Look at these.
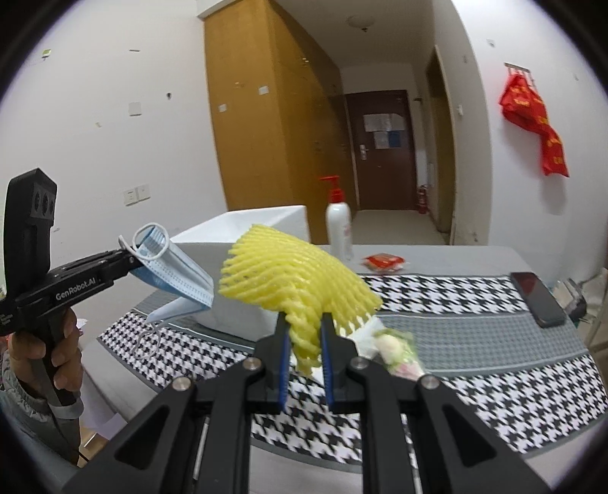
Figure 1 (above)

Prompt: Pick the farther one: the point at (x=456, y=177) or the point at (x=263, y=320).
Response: the point at (x=456, y=177)

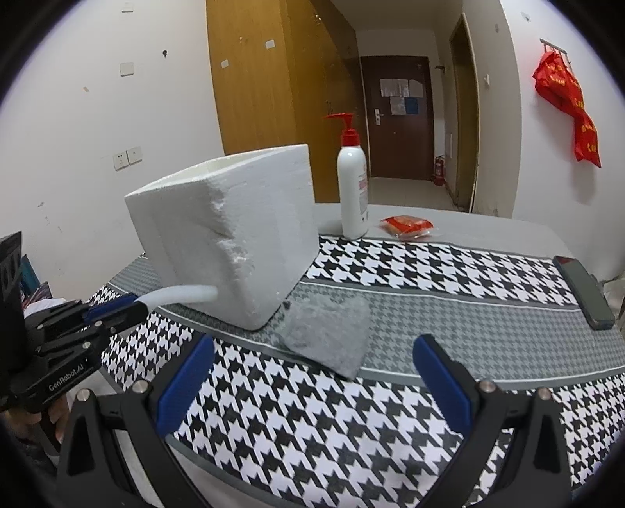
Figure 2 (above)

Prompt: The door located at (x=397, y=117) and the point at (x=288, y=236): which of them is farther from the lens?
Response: the door located at (x=397, y=117)

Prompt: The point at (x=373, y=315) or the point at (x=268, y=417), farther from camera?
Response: the point at (x=373, y=315)

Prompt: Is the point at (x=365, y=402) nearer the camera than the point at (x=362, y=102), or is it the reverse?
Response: the point at (x=365, y=402)

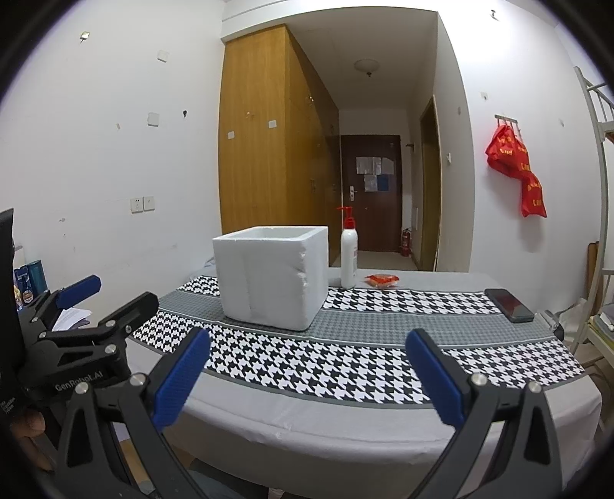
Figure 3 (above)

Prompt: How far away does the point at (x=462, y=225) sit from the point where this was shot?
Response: around 1.38 meters

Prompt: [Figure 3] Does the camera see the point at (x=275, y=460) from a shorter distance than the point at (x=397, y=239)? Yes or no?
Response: yes

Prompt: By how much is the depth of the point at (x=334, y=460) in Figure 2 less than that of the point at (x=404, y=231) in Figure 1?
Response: 2.58 meters

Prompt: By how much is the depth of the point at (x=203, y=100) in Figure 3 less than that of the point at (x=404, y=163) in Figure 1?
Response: 1.93 meters

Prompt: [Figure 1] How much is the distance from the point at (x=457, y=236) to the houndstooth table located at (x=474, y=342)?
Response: around 1.92 meters

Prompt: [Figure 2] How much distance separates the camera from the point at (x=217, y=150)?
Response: around 1.42 meters

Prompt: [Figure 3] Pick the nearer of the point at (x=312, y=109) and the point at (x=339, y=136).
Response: the point at (x=312, y=109)

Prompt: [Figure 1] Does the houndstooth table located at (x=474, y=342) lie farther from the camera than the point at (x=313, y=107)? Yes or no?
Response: no

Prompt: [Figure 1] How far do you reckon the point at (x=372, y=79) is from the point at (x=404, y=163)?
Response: around 1.52 meters

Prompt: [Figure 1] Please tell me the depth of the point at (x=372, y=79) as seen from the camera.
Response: around 2.81 meters

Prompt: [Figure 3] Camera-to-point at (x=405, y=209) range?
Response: around 3.66 meters

